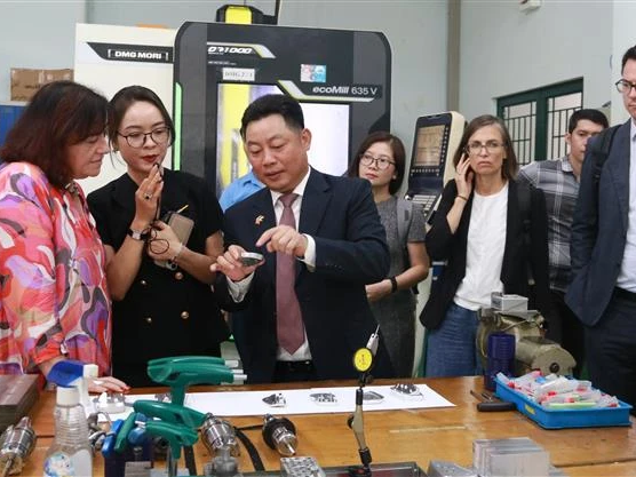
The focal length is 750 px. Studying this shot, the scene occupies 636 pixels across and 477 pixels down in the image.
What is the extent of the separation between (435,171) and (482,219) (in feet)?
4.57

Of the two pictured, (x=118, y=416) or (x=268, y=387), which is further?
(x=268, y=387)

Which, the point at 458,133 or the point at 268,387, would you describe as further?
the point at 458,133

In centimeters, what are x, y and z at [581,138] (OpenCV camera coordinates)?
(119, -45, 335)

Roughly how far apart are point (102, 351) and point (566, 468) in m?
1.17

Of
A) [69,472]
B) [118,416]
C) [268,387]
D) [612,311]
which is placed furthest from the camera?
[612,311]

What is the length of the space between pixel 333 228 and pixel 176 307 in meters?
0.50

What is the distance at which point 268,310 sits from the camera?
205cm

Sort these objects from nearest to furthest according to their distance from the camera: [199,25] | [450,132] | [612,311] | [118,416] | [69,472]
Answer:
[69,472], [118,416], [612,311], [199,25], [450,132]

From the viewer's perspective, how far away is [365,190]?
219 centimetres

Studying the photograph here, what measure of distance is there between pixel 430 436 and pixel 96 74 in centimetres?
251

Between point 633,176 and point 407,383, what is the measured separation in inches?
48.0

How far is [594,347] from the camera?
2619 mm

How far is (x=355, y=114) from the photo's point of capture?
353cm

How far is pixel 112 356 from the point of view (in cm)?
212

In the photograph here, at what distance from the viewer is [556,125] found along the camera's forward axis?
5.43 metres

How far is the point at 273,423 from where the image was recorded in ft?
4.95

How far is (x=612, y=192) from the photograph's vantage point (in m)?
2.61

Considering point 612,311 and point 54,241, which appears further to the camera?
point 612,311

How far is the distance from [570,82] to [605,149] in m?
2.79

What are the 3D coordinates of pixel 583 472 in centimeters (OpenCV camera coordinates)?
(49, 43, 136)

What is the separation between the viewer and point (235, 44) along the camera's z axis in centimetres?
342

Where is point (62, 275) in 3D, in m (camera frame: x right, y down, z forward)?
(-0.61, 0.09, 1.82)
